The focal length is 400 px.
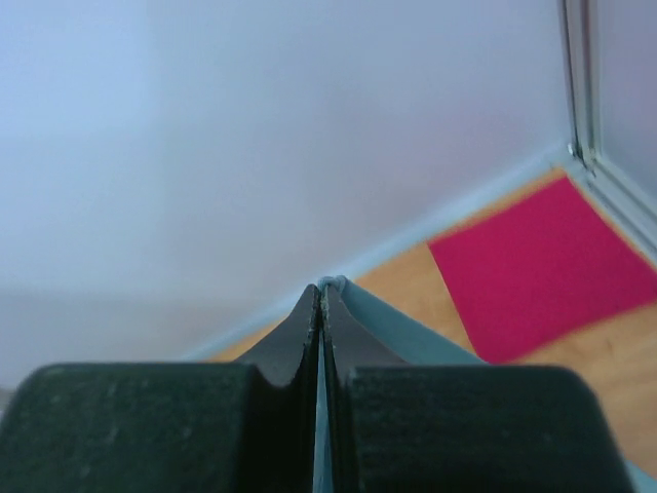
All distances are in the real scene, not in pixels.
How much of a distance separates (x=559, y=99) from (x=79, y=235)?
2.410ft

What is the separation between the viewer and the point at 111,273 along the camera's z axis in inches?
25.50

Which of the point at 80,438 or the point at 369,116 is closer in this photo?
the point at 80,438

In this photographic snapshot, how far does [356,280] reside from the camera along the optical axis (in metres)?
0.75

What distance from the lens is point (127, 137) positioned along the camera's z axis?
18.92 inches

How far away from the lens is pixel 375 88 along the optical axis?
0.51 m

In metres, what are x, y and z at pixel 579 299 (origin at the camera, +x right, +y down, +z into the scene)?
(0.340, 0.073, 0.524)

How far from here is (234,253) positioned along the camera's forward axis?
673mm

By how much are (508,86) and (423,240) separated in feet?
0.92

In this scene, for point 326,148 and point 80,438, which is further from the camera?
point 326,148

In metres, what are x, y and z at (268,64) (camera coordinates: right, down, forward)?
(-0.064, -0.207, 0.454)

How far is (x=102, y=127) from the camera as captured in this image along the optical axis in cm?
46.5

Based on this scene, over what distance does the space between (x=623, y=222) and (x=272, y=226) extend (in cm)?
52.4

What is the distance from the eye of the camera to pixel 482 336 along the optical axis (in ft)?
1.86

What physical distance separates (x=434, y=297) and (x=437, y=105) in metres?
0.30

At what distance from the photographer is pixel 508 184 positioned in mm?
680

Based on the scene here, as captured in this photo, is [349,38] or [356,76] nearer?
[349,38]

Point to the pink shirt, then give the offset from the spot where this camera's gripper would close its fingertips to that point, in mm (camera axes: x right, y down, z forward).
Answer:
(534,271), offset (305, 19, 422)
